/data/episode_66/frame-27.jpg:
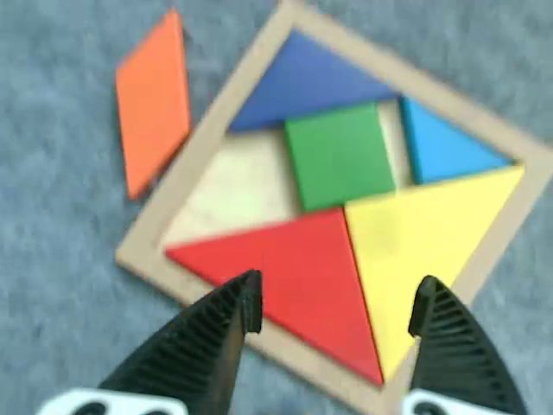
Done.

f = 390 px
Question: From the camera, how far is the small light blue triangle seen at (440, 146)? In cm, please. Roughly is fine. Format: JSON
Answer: {"estimate_cm": 15}

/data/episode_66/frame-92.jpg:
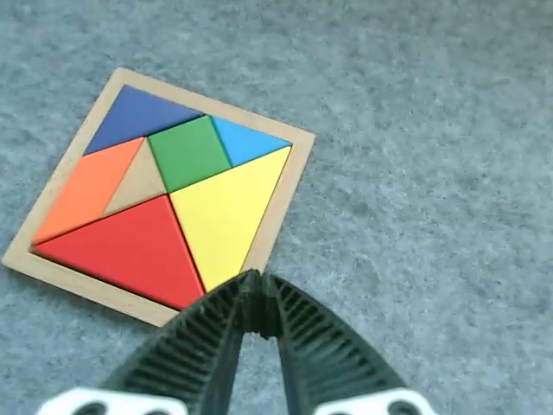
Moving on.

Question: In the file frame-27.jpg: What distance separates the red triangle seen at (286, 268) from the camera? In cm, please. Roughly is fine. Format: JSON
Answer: {"estimate_cm": 14}

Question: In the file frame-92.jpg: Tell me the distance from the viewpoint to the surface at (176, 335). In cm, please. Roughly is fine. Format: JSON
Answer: {"estimate_cm": 9}

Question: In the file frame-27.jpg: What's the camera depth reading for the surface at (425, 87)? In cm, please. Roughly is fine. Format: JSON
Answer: {"estimate_cm": 15}

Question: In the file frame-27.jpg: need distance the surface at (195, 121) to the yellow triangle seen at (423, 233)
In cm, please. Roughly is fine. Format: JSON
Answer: {"estimate_cm": 10}

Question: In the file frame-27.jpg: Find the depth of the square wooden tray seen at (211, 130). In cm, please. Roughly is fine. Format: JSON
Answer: {"estimate_cm": 15}

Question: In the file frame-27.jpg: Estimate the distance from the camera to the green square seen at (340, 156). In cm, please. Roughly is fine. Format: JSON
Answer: {"estimate_cm": 15}

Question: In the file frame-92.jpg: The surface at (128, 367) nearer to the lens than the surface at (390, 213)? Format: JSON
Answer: {"estimate": true}

